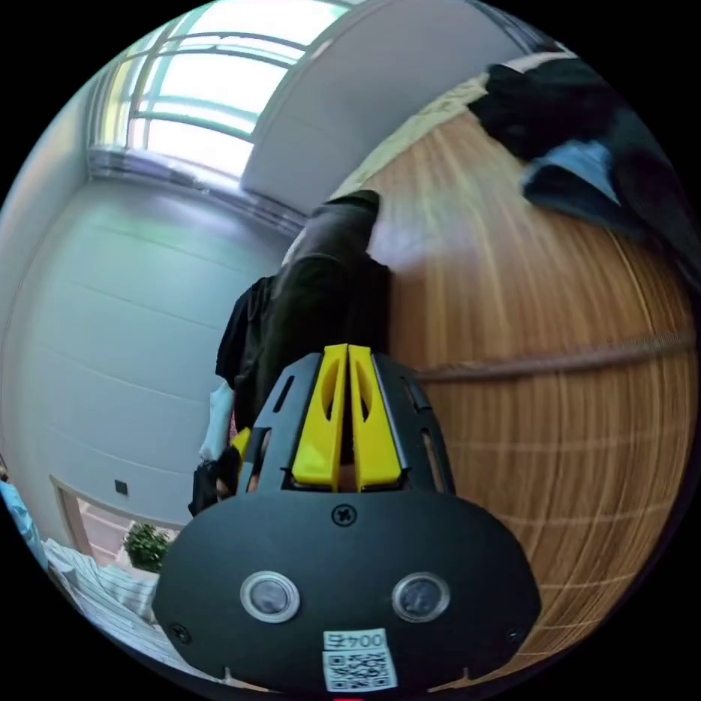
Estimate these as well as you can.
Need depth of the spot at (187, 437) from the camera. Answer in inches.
Around 55.5 inches.
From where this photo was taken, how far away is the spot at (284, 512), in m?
0.044 metres, roughly.
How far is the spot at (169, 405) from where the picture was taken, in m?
It's roughly 1.358 metres from the lens.
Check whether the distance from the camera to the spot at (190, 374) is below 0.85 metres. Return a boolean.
false
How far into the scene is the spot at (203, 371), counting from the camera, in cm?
I'd estimate 158.3 centimetres.
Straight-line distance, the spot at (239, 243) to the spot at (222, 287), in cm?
About 55.1 centimetres apart.
